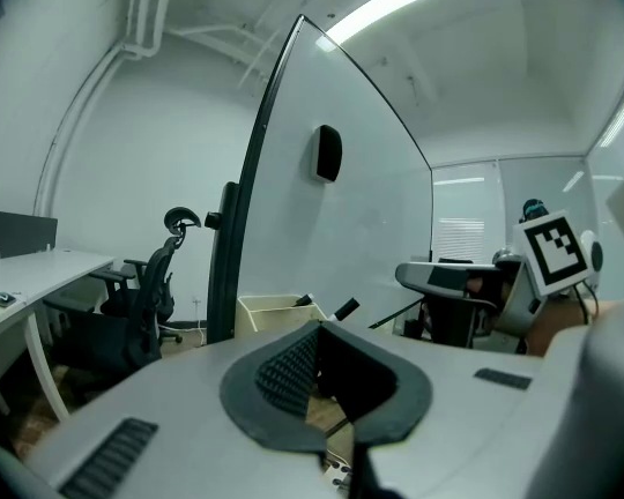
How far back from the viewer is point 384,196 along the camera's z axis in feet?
1.74

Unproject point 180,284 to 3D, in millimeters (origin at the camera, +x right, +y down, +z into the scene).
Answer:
(-1367, 388, 1583)

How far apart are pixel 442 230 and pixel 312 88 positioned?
2326 mm

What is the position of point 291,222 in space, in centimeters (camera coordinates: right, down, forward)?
(-3.6, -4.9, 30.9)

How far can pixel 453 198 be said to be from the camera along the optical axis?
182.3cm

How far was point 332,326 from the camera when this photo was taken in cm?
10.2

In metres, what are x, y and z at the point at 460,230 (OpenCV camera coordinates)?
(1.826, -0.205, 1.744)

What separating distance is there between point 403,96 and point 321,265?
3265mm

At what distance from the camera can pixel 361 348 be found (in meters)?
0.07

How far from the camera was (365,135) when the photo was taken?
1.460 ft

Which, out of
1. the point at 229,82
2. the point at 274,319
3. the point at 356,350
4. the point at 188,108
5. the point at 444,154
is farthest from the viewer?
the point at 444,154

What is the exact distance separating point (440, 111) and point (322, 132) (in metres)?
3.17

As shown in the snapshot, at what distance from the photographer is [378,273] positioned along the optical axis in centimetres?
53.7

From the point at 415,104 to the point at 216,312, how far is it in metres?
3.56

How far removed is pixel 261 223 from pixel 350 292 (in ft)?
0.97

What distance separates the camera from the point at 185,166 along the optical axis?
1.49 m

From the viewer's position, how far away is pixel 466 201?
5.586 feet

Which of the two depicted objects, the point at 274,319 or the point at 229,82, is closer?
the point at 274,319

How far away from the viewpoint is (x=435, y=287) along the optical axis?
148mm

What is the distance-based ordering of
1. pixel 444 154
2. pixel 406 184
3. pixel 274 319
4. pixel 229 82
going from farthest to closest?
pixel 444 154
pixel 229 82
pixel 406 184
pixel 274 319

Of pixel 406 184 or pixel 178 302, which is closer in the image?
pixel 406 184

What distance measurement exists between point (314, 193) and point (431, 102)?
339.4 centimetres

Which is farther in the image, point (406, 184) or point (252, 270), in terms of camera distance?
point (406, 184)
